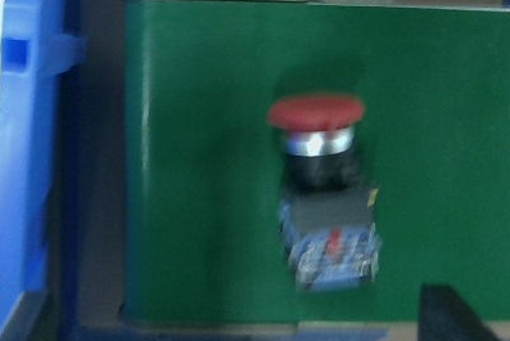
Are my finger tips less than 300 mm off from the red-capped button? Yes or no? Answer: Yes.
